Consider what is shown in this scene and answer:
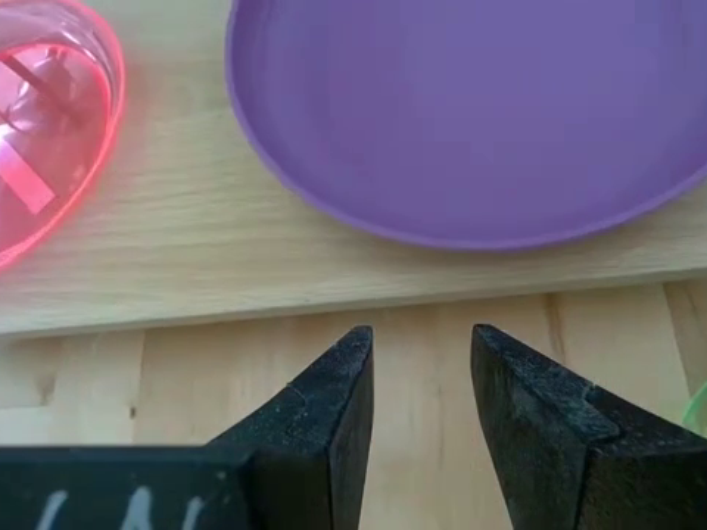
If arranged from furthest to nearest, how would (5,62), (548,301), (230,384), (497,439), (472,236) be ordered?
(5,62) → (230,384) → (548,301) → (472,236) → (497,439)

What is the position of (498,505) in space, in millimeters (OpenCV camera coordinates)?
(54, 90, 174)

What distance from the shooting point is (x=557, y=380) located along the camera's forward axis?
0.244 feet

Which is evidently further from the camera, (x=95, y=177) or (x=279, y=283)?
(x=95, y=177)

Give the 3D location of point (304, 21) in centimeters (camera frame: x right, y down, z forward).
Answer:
(-2.1, -10.3, 20.4)

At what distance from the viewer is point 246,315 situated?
0.188 meters

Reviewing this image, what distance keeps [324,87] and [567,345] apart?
14.3 centimetres

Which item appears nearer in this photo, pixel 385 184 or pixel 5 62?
pixel 385 184

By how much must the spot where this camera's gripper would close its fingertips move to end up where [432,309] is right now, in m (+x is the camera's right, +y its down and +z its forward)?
(0.018, -0.001, 0.096)

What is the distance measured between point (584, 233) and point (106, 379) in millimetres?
218

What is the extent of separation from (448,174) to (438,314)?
0.062 meters

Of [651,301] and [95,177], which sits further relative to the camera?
[95,177]

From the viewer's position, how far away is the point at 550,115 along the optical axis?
0.175 metres

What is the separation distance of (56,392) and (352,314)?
15.1cm

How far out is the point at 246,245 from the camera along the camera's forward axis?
192 mm

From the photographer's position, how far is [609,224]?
0.432 ft

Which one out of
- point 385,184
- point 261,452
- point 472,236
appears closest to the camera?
point 261,452

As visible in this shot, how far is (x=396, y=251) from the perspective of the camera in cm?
17.5

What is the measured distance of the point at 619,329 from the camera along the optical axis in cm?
18.3

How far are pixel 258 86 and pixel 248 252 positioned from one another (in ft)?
0.214

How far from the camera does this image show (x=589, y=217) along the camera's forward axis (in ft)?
0.466

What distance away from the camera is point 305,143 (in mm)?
183

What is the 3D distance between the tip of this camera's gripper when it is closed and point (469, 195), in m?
0.077

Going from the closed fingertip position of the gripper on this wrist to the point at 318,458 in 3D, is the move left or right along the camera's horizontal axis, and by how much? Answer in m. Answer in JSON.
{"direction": "left", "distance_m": 0.020}

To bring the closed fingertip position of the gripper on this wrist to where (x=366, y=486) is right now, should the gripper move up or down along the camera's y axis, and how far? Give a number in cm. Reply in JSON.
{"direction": "down", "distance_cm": 6.8}

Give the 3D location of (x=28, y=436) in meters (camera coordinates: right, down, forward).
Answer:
(-0.154, 0.081, 0.232)

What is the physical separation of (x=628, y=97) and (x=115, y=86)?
221 mm
